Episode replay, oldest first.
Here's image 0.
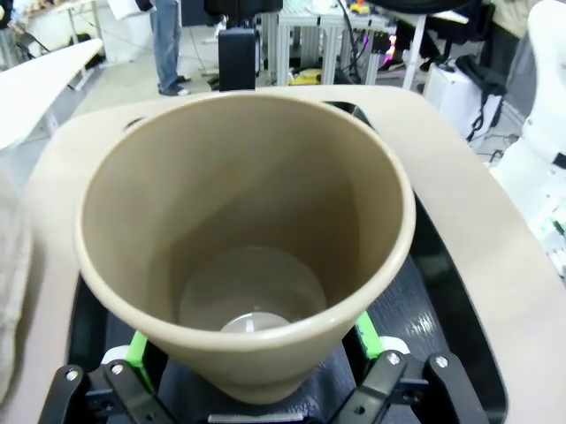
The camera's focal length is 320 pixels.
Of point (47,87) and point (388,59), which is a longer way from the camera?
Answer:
point (388,59)
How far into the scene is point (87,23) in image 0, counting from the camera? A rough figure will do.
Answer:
94 inches
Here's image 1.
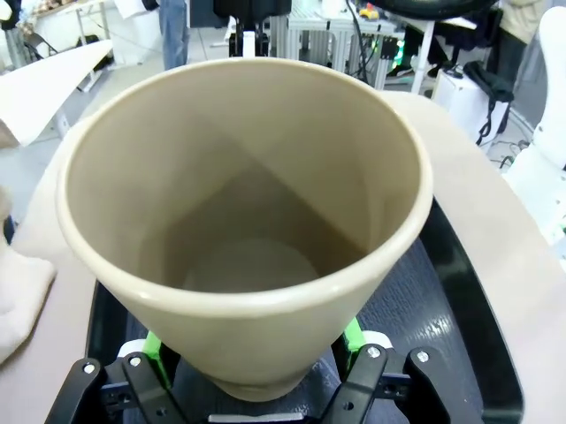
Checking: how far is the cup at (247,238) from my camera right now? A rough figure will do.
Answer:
6 inches
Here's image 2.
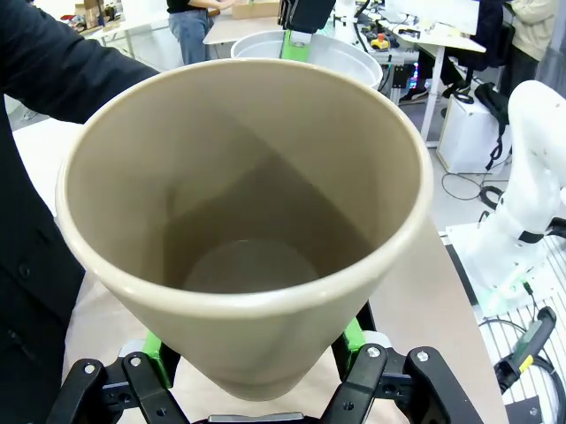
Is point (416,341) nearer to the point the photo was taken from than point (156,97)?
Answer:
no
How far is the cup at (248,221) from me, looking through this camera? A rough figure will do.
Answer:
6 inches
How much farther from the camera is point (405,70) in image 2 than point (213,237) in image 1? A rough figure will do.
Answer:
59 inches
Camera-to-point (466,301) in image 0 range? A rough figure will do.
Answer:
8 inches
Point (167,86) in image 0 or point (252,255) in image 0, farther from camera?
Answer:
point (167,86) in image 0
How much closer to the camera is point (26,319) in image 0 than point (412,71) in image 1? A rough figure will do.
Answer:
73 inches
